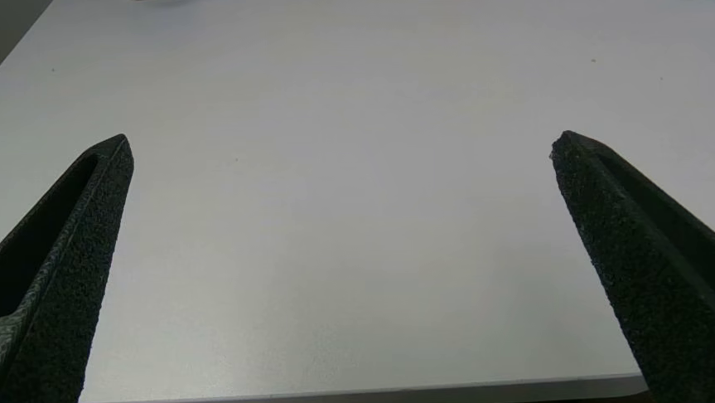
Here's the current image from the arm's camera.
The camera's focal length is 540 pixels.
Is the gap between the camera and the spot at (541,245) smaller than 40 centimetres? yes
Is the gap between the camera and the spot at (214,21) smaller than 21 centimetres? no
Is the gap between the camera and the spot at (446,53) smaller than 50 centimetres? yes
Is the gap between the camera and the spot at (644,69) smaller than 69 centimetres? yes
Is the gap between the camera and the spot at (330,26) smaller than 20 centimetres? no
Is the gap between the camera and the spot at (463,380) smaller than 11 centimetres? no
